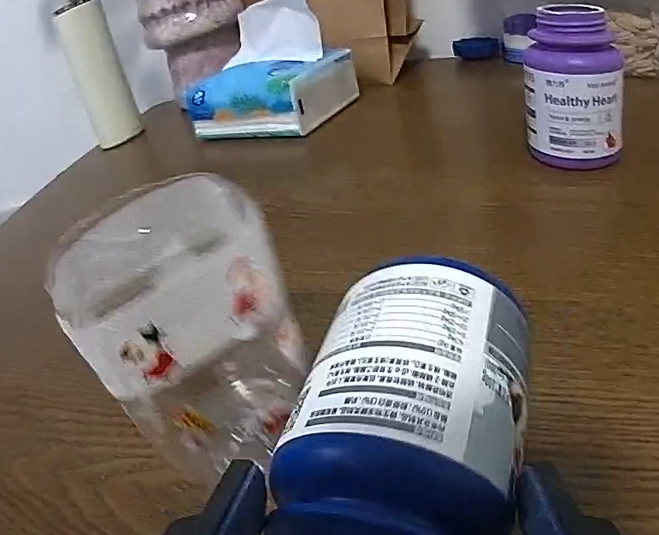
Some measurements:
depth of the spot at <466, 453>
Measure in millimetres. Roughly is fine. 97 mm
Is the spot at <61, 441> set back farther from the camera than the spot at <111, 372>? Yes
Depth order question: does the spot at <551, 381> come after the spot at <579, 526> going away from the camera? Yes
